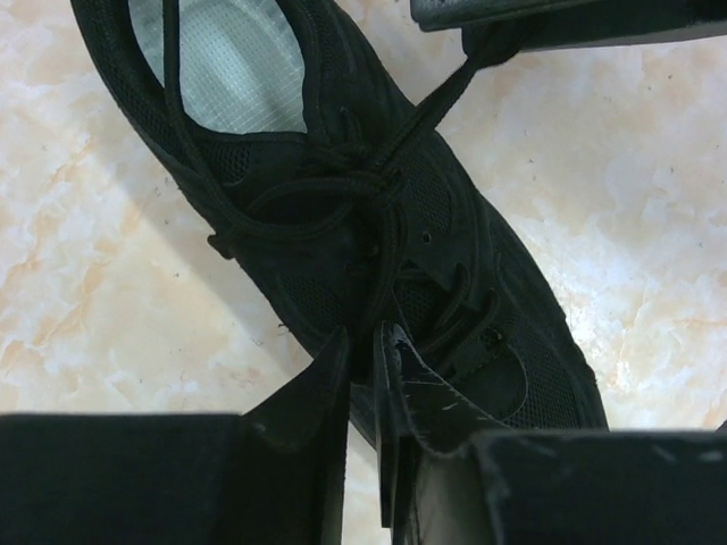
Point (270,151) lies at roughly 142 mm from the camera.
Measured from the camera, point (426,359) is 154 mm away.
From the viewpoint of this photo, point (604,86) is 245 mm away.
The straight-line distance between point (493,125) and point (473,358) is 134 mm.
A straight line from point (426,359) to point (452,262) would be 32 mm long.
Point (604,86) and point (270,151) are 190 mm apart.
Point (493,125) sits 242 mm from the camera.
